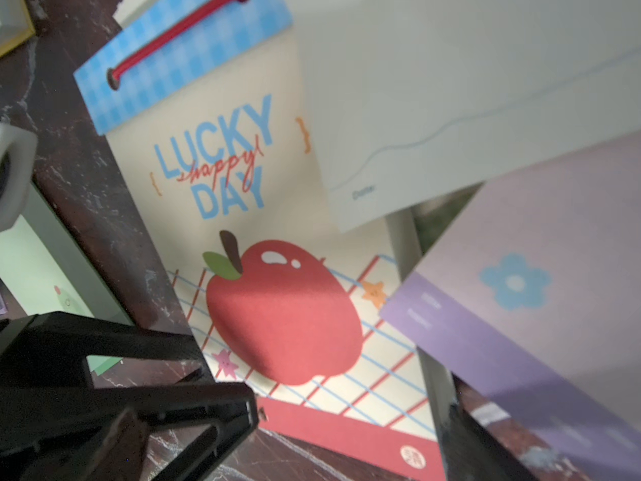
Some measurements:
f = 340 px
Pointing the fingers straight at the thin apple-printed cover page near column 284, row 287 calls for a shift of zero centimetres left and three centimetres up.
